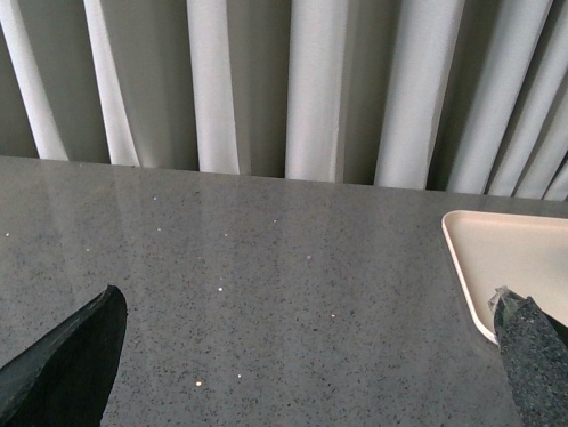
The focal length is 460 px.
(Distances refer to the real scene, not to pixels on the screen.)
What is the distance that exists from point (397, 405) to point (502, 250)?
269mm

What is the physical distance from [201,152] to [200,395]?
0.395 m

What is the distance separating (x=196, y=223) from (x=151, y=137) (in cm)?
18.1

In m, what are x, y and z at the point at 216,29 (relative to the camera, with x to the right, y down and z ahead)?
(-0.082, -0.223, 0.543)

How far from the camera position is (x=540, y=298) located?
473 mm

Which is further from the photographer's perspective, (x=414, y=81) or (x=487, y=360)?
(x=414, y=81)

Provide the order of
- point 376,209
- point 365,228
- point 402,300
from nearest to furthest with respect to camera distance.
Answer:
point 402,300 → point 365,228 → point 376,209

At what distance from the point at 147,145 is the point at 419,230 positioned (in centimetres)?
40.1

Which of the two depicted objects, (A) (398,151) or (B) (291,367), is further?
(A) (398,151)

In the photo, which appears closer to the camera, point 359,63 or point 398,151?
point 359,63

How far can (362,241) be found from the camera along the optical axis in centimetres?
54.7

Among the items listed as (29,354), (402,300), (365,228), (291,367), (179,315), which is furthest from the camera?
(365,228)

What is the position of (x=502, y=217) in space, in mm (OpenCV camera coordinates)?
(278, 5, 589)

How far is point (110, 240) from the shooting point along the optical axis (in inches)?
20.73

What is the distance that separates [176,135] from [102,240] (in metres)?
0.229

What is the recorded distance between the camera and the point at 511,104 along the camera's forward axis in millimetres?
571

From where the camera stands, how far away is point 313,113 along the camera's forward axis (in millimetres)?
608

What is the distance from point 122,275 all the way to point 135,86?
0.898 feet

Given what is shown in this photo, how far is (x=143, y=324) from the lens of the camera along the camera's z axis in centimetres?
41.6

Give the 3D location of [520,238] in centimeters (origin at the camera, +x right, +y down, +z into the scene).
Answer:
(28.8, 3.0, 56.5)

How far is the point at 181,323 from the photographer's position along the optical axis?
1.377 feet

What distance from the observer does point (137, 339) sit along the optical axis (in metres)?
0.401

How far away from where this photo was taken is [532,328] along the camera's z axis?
0.291ft
